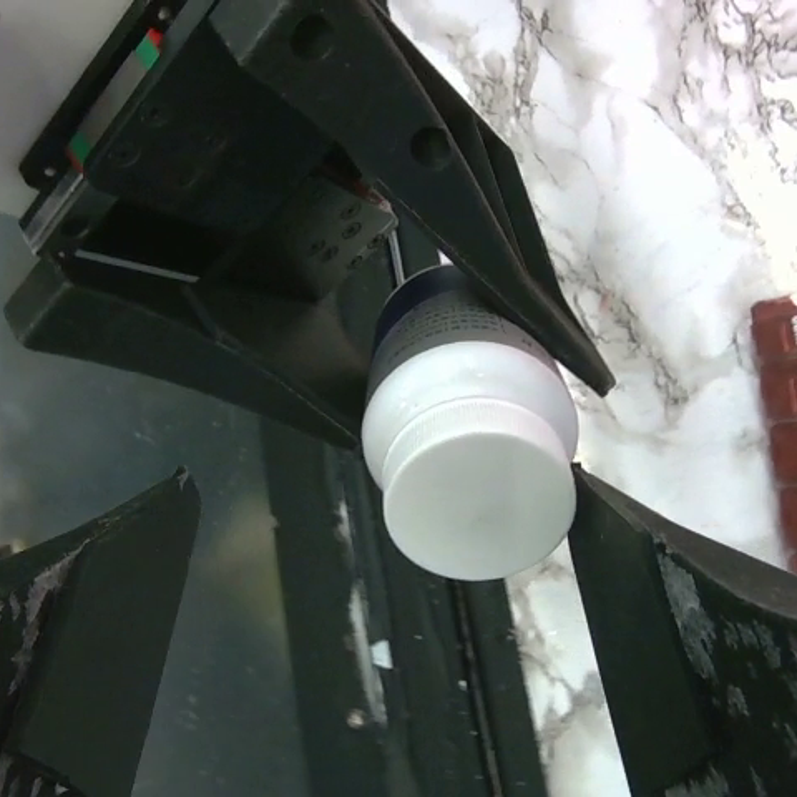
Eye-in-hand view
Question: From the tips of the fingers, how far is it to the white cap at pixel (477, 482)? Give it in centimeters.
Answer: Roughly 3.0 centimeters.

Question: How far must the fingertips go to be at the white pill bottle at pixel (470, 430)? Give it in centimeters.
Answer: It's 3.6 centimeters.

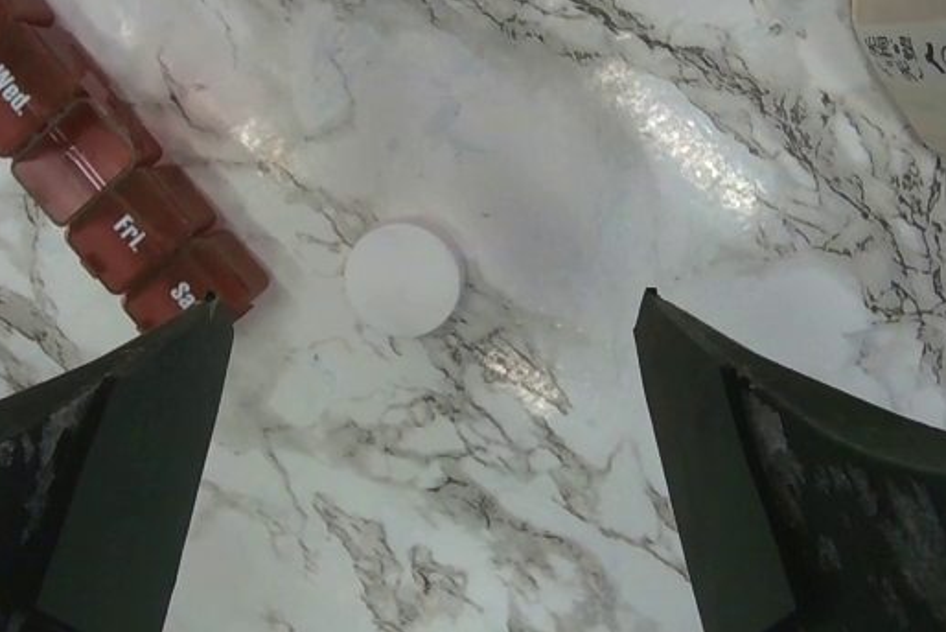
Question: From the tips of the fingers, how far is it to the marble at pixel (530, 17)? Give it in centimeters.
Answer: Roughly 11.9 centimeters.

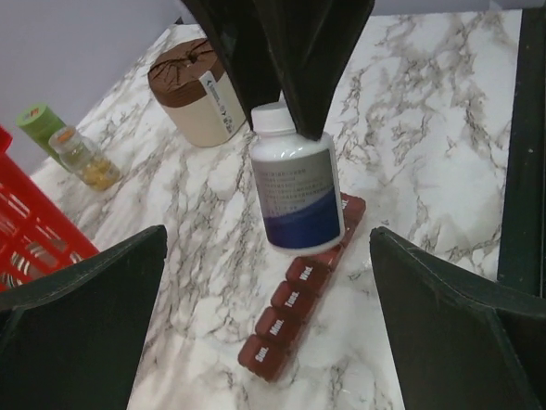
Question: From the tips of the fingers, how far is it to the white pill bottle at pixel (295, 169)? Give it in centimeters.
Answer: Roughly 5.7 centimeters.

